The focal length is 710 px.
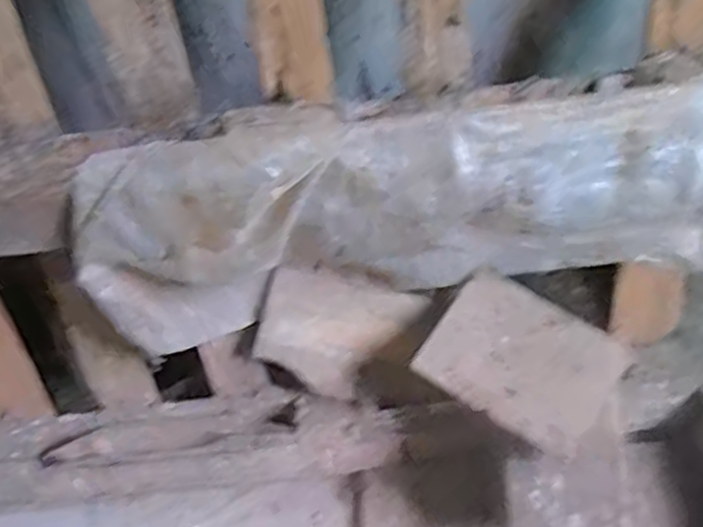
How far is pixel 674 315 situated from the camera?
3.784 feet

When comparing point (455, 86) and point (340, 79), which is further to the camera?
point (340, 79)

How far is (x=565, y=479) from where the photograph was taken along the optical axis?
37.94 inches

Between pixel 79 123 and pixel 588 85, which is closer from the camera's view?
pixel 588 85

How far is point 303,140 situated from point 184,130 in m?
0.18

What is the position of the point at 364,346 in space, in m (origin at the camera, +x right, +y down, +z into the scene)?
(0.021, 0.133, 1.133)

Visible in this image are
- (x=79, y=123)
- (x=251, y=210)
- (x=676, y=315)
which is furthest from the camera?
(x=676, y=315)

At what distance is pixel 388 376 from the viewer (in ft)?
3.75

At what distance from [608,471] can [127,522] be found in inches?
30.07

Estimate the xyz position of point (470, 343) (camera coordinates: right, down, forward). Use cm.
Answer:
(17.3, 11.6, 101.8)

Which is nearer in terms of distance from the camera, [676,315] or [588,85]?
[588,85]

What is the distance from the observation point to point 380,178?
2.880 ft

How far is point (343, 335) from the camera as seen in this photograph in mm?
1126

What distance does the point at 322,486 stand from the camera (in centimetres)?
117.6

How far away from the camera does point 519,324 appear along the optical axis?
1.01m

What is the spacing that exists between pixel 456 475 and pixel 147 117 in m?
0.71

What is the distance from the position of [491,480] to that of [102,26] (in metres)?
0.86

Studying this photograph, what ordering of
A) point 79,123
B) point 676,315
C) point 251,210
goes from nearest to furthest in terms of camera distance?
point 251,210 → point 79,123 → point 676,315

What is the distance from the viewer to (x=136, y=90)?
0.93 metres

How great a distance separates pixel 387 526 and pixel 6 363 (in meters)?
0.69

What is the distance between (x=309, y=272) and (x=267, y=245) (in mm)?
151

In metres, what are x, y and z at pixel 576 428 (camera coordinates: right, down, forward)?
(0.307, 0.225, 0.949)

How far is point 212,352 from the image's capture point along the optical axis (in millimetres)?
1147
